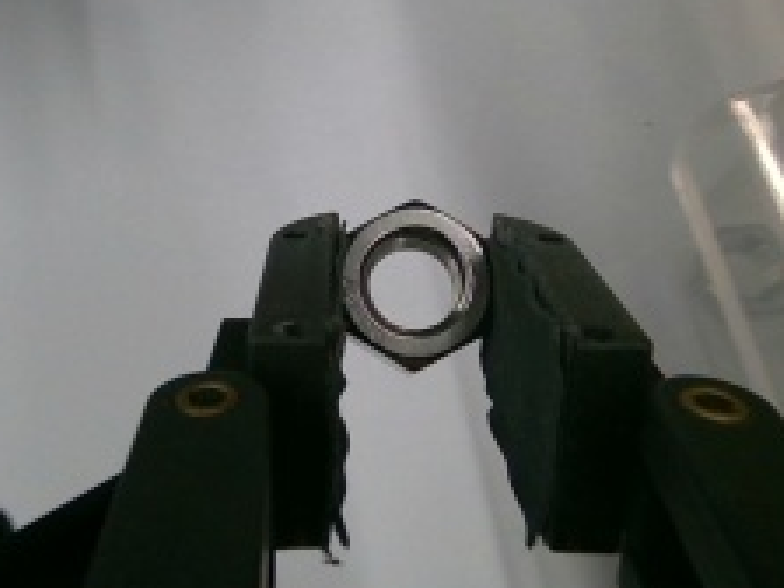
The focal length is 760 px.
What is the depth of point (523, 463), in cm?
8.3
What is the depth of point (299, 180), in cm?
23.2
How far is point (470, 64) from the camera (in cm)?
23.5
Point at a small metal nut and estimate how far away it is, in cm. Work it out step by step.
Position in the image: (407, 229)
Edges: (352, 245), (481, 323)
Span in the image = √((481 − 352)² + (323 − 245)²) = 151 px
Actual span ≈ 1.8 cm
Depth = focal length × actual span / span in the image = 760 × 1.8 / 151 = 9.1 cm
